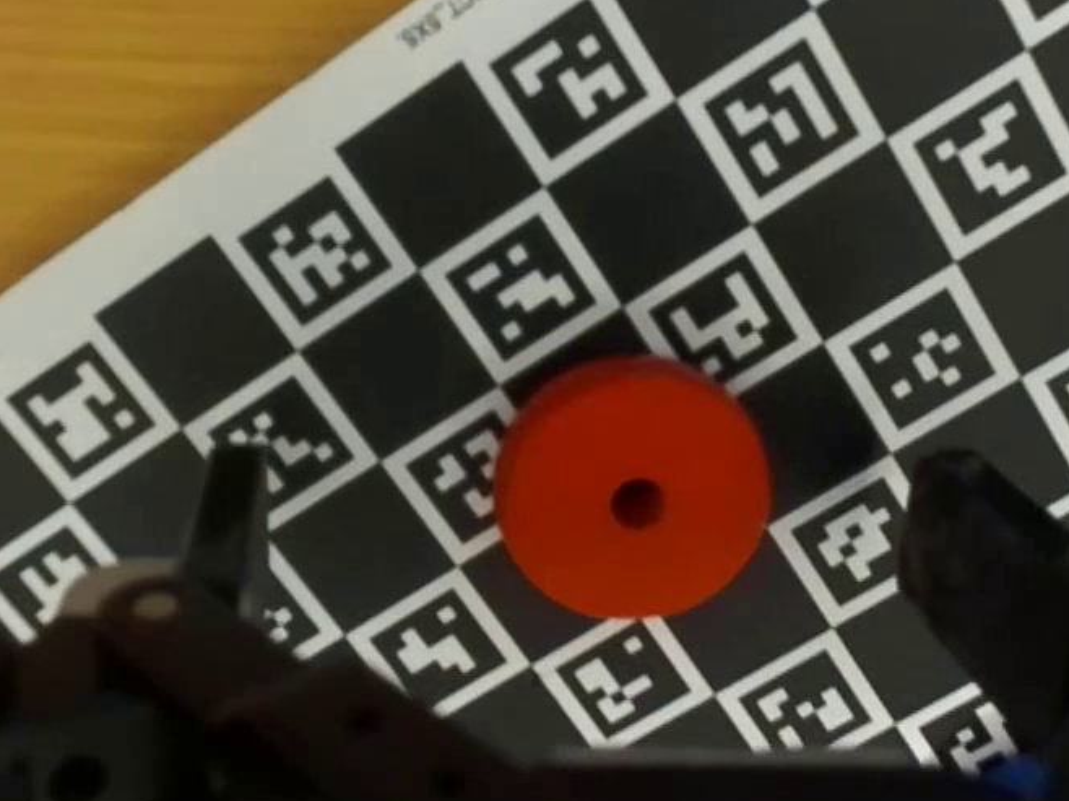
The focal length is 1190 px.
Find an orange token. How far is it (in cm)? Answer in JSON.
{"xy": [631, 489], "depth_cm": 16.3}
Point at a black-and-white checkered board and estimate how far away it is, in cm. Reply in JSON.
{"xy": [926, 151], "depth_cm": 15.6}
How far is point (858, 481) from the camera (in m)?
0.169
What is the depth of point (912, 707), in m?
0.180
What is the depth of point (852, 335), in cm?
16.3
